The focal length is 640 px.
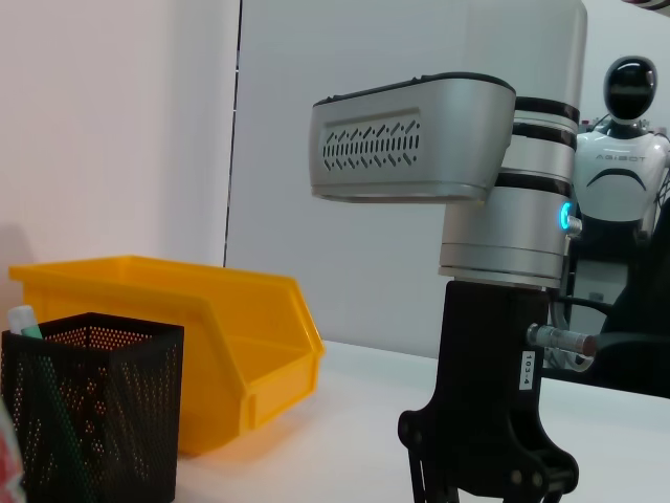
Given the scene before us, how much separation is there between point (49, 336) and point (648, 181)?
2083 millimetres

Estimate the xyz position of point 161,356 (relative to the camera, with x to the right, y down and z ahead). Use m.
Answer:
(-0.094, 0.058, 0.361)

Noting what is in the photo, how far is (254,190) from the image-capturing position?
0.866 meters

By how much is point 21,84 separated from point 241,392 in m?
0.352

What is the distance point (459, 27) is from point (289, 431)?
524 millimetres

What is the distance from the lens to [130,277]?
60.1cm

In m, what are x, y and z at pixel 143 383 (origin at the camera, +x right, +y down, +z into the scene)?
(-0.100, 0.070, 0.349)

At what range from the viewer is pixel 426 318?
81.1cm

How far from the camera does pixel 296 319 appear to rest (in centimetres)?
54.3

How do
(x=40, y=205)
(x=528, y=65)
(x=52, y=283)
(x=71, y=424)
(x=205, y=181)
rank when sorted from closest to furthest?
(x=528, y=65) < (x=71, y=424) < (x=52, y=283) < (x=40, y=205) < (x=205, y=181)

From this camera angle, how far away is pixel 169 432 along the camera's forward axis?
37.7 cm

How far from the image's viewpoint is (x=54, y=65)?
0.598m

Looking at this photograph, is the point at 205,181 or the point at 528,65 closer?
the point at 528,65

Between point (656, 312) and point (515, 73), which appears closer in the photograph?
point (515, 73)

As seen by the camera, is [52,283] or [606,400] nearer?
[52,283]

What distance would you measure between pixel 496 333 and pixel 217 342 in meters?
0.212

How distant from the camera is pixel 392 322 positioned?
0.824m

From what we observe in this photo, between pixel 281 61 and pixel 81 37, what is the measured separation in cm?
28.4

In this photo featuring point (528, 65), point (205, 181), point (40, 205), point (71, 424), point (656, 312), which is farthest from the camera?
point (656, 312)

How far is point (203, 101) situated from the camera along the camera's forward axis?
0.811 m

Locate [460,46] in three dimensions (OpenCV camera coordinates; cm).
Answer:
(16.0, -25.1, 77.5)

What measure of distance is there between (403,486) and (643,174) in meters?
1.926

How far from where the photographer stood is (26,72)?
57.0 centimetres
